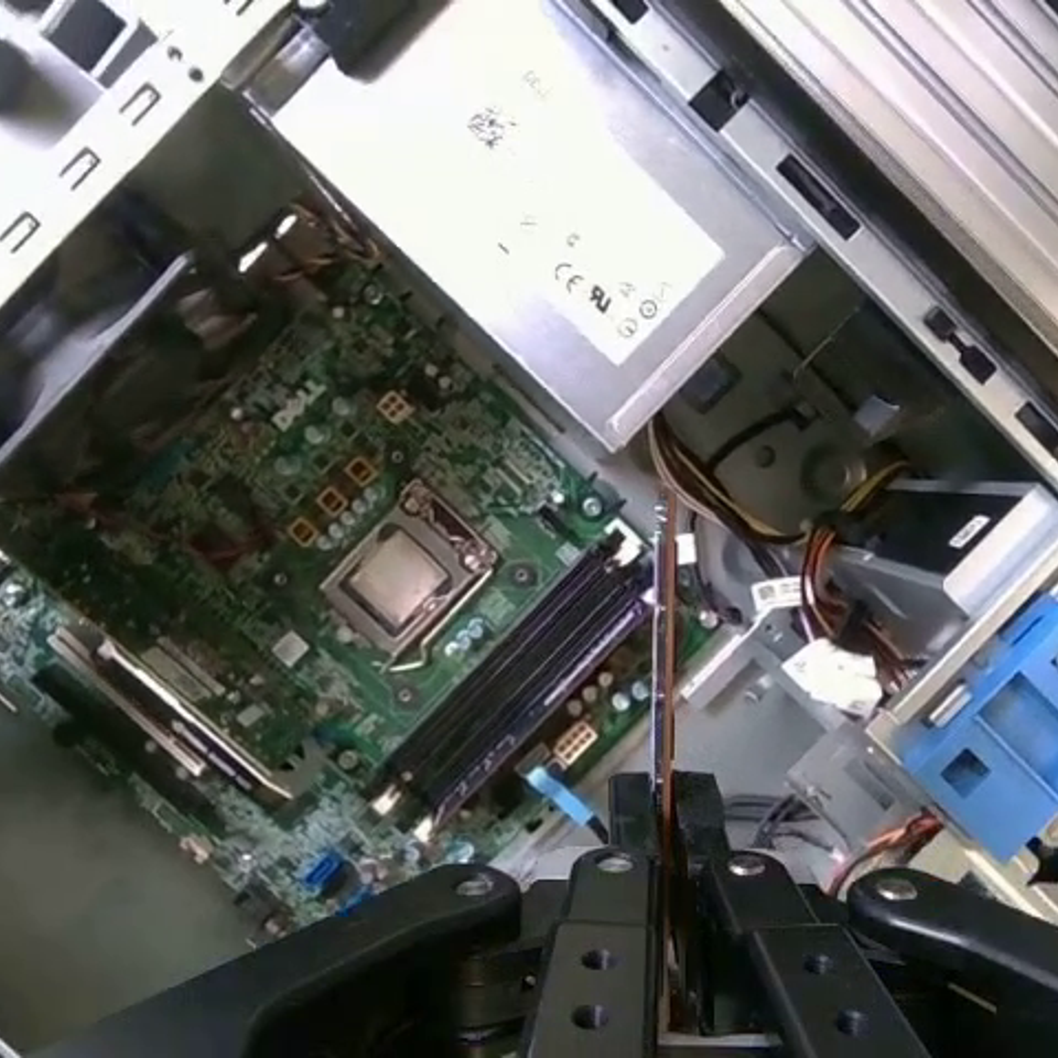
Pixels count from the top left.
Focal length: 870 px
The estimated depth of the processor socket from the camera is 15.0 inches.
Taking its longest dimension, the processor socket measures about 2.7 inches.
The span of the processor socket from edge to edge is 1.9 inches.
